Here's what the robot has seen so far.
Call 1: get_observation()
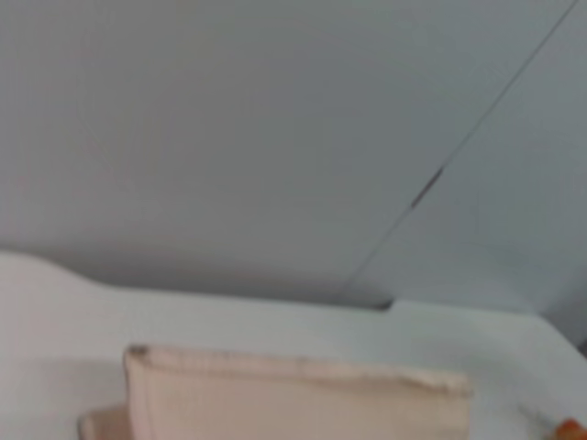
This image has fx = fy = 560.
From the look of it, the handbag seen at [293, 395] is 32 centimeters from the camera.
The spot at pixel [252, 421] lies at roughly 30 centimeters from the camera.
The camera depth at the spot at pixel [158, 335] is 37 centimeters.
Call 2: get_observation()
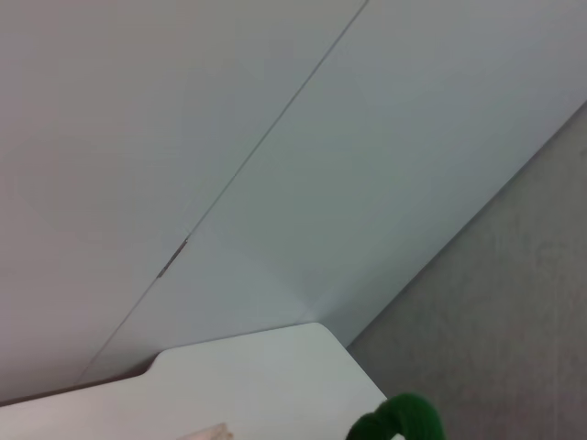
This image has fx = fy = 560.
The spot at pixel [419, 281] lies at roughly 116 centimeters from the camera.
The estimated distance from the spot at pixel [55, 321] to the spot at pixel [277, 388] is 33 centimeters.
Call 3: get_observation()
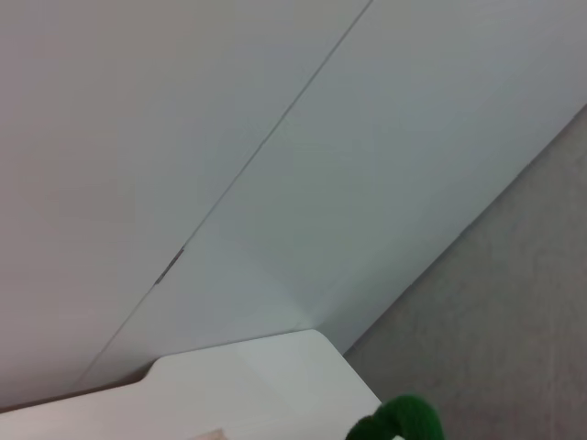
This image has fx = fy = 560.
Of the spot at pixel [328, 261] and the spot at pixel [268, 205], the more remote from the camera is the spot at pixel [328, 261].
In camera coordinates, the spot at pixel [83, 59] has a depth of 29 centimeters.
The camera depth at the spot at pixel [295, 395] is 72 centimeters.
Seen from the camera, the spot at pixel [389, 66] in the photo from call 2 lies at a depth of 49 centimeters.
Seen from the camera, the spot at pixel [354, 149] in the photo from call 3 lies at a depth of 55 centimeters.
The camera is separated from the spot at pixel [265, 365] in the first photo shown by 31 centimeters.
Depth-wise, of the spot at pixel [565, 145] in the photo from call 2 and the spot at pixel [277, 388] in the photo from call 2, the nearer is the spot at pixel [277, 388] in the photo from call 2.
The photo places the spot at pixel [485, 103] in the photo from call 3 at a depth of 69 centimeters.
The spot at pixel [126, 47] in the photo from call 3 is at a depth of 30 centimeters.
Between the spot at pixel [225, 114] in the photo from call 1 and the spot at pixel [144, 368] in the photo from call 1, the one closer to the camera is the spot at pixel [144, 368] in the photo from call 1.
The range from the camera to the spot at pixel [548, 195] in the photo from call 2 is 104 centimeters.
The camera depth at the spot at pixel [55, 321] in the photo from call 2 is 44 centimeters.
